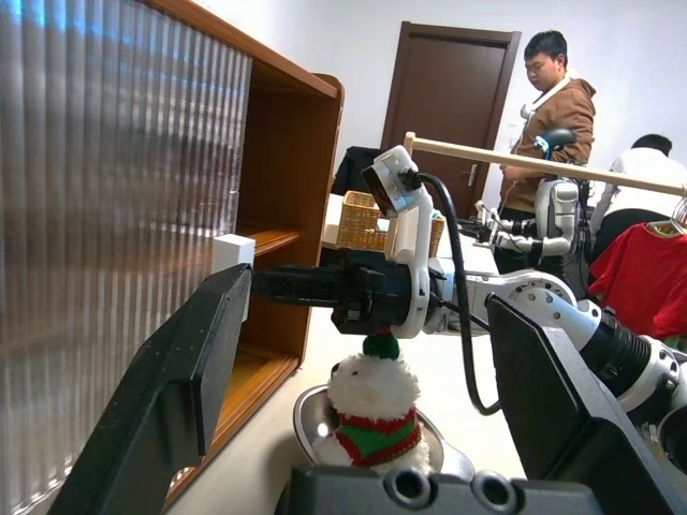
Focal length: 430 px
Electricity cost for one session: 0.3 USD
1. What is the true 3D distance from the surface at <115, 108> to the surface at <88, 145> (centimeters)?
2 centimetres
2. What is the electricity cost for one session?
0.3 USD
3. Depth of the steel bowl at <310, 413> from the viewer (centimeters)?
38 centimetres
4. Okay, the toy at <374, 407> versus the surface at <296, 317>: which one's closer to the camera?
the toy at <374, 407>
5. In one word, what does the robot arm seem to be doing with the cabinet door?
Opening
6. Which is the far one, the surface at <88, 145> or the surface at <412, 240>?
the surface at <412, 240>
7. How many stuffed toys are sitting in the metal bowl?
There is one stuffed toy in the bowl.
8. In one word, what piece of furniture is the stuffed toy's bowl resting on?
Table
